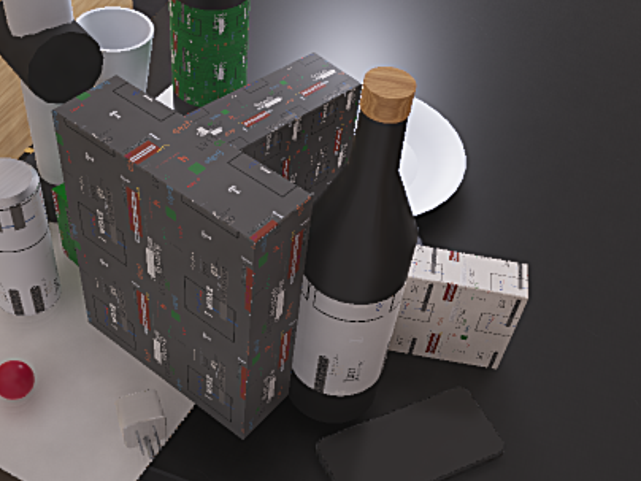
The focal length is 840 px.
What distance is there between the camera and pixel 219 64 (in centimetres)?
82.5

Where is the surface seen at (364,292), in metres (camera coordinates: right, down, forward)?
(0.029, 0.034, 0.550)

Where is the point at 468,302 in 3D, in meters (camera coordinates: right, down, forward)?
(0.118, 0.049, 0.663)

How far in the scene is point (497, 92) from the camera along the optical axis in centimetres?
100.4

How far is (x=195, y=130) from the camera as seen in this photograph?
1.803ft

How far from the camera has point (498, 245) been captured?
0.826 m

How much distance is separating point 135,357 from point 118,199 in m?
0.179

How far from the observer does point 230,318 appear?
1.810ft

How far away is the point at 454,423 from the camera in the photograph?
66.8cm

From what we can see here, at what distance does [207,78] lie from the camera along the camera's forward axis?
83.5cm

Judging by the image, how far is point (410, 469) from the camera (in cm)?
63.5

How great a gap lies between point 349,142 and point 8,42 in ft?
0.913

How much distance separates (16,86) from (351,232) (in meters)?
1.002

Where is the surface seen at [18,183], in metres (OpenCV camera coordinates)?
(-0.222, -0.042, 0.625)

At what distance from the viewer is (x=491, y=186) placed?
0.886 m
